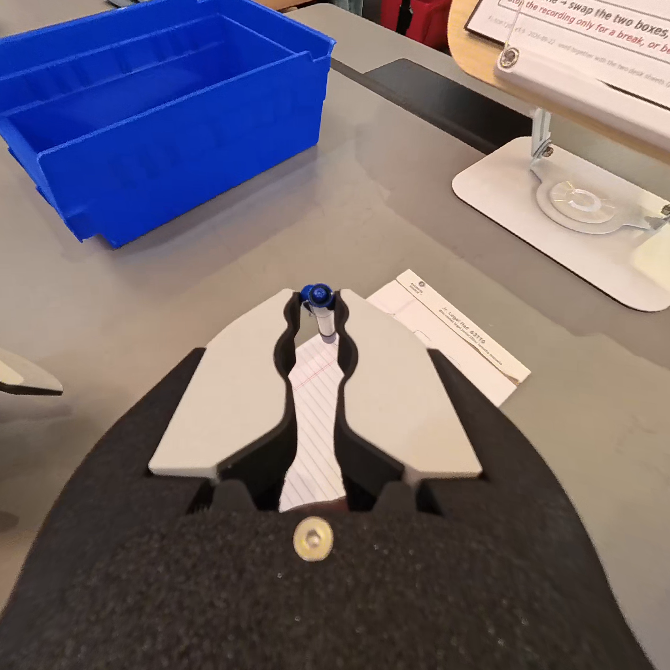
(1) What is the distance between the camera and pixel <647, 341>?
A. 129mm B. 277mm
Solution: B
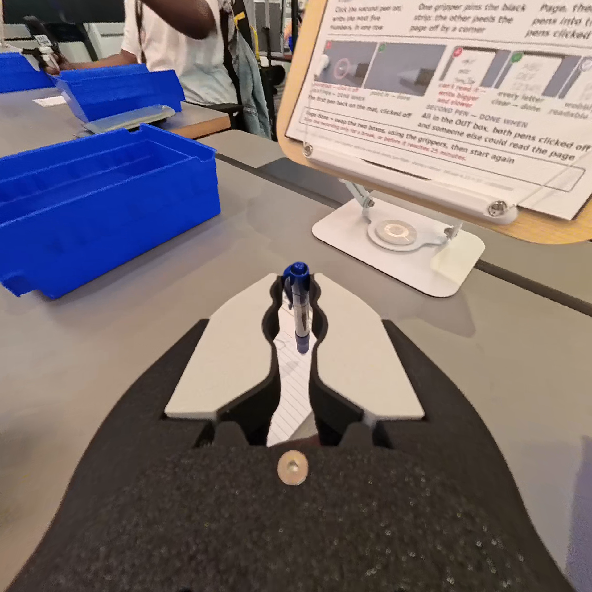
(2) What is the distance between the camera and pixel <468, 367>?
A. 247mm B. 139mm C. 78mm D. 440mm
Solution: A
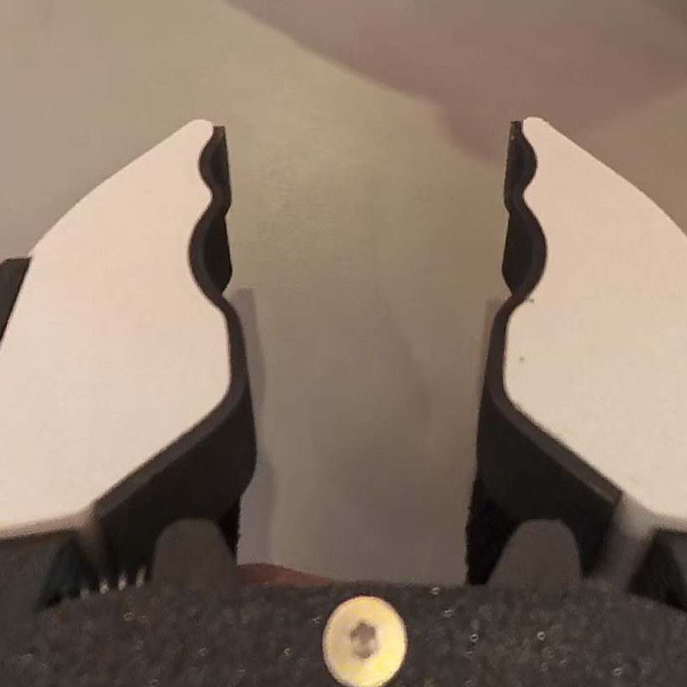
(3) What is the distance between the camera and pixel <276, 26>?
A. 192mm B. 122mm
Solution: A
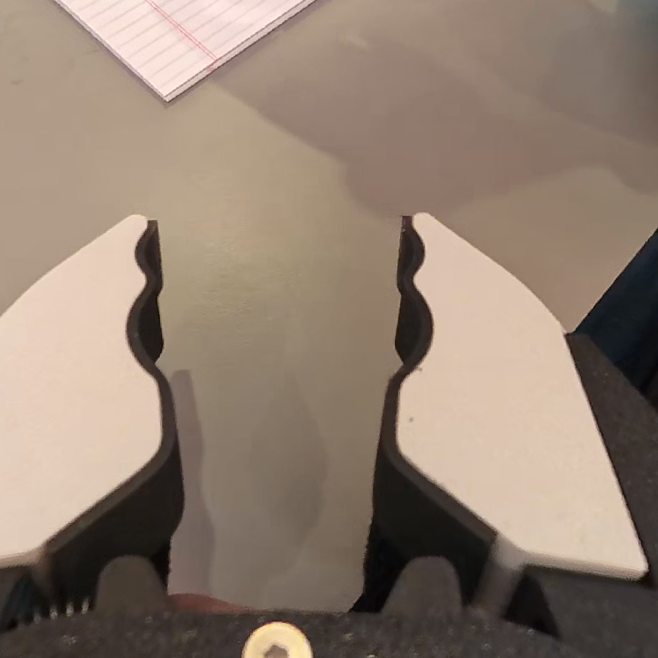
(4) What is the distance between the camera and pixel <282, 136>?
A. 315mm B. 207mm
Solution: B
